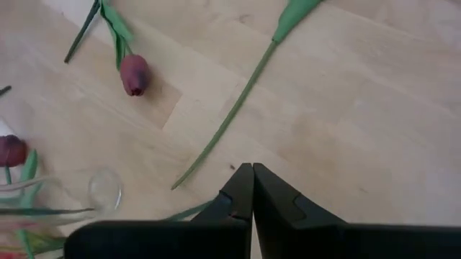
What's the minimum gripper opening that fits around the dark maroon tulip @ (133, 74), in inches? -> 1.2 inches.
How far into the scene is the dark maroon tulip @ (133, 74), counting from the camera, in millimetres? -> 246 millimetres.
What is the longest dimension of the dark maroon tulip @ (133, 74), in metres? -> 0.045 metres.
